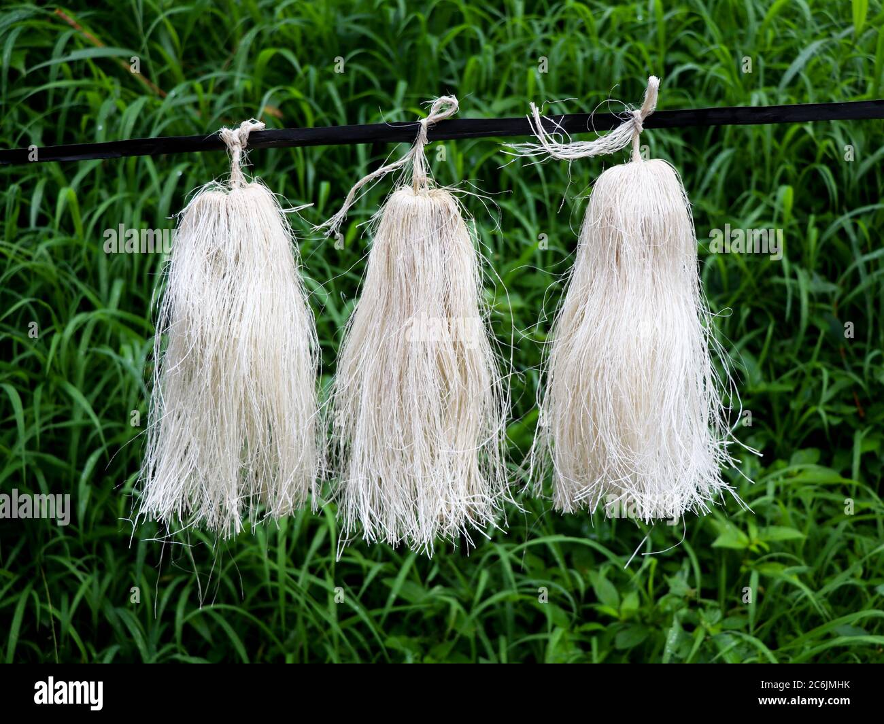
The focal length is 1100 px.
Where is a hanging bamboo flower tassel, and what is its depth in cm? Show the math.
Position in the image: (419, 372)
Edge pixels: (419, 549), (433, 103)
Size in the image = √((433 − 419)² + (549 − 103)²) = 446 px
Actual size ≈ 36.0 cm
Depth = focal length × actual size ÷ size in the image = 1100 × 36.0 ÷ 446 = 88.8 cm
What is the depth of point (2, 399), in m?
1.175
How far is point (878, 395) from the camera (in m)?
1.165
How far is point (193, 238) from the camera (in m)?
0.888
